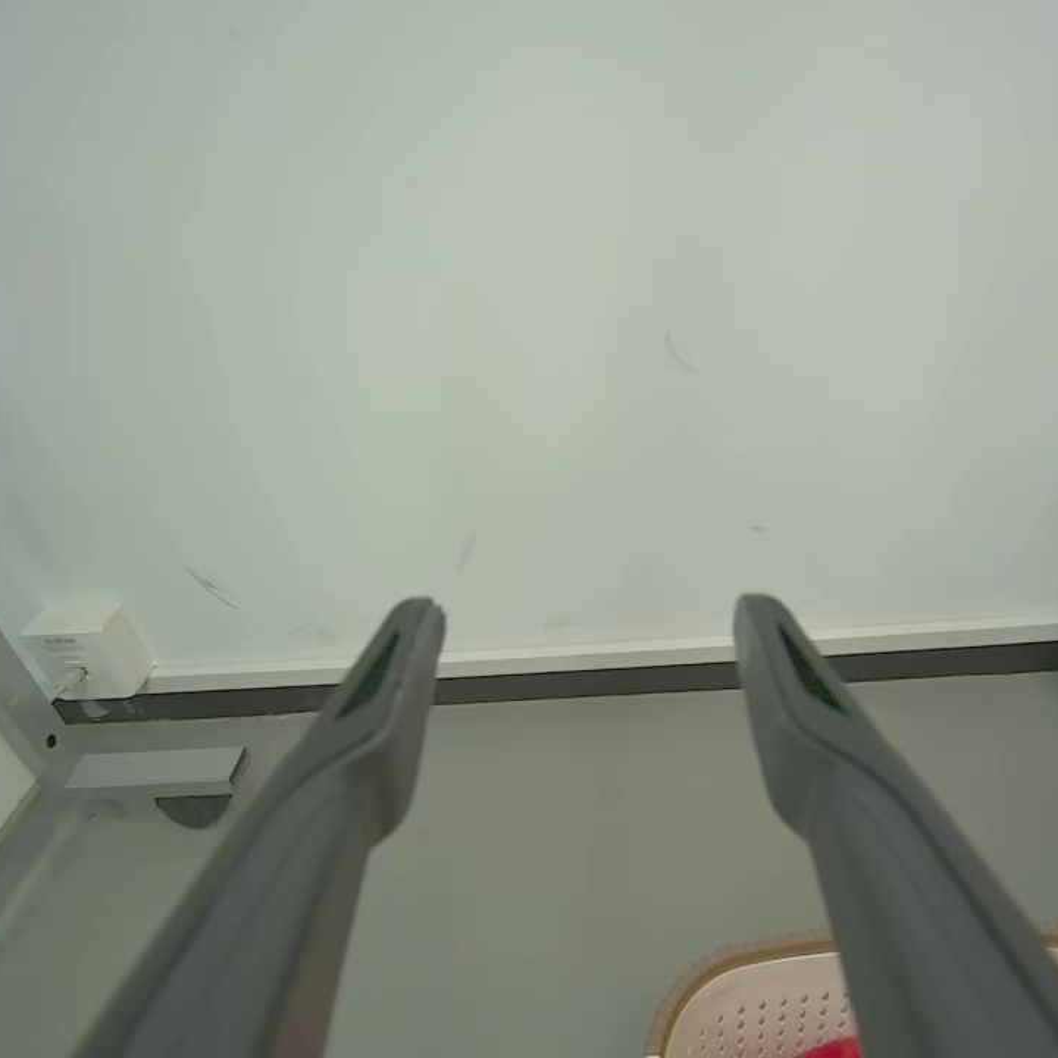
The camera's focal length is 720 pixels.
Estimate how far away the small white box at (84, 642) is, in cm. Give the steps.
Real size ≈ 10.3 cm
Endpoints: (68, 610), (113, 699)
Apparent size = √((113 − 68)² + (699 − 610)²) = 100 px
Distance = focal length × real size / apparent size = 720 × 10.3 / 100 = 74.2 cm
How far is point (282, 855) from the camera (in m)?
0.068
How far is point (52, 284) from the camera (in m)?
0.573
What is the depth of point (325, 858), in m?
0.070
